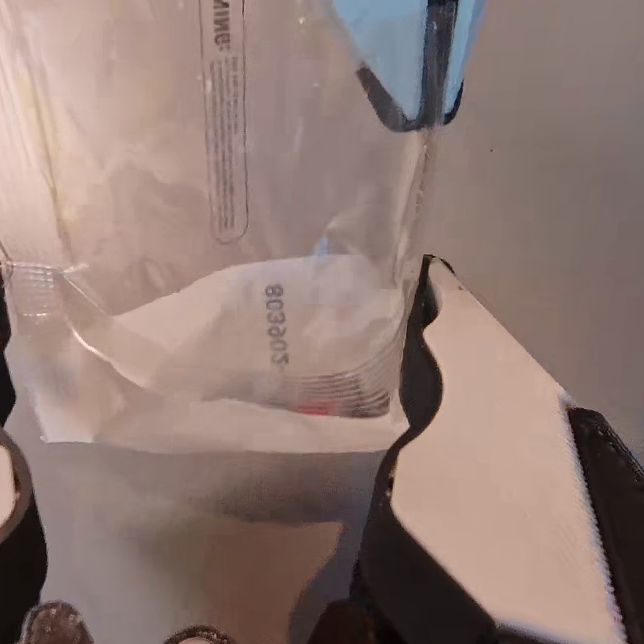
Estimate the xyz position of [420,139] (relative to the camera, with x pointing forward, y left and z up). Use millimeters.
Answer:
(110, -17, 34)

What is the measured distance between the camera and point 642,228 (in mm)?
197

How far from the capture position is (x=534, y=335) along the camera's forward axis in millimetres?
183

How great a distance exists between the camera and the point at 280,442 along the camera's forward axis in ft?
0.473

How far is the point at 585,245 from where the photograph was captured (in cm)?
19.5

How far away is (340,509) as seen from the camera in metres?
0.162

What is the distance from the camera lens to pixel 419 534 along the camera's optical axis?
0.240 ft

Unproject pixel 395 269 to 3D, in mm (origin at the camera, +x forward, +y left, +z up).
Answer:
(123, -14, 11)

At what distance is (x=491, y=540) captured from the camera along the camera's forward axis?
0.074 meters

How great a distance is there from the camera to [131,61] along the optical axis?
0.104 meters

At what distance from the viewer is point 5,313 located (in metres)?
0.109
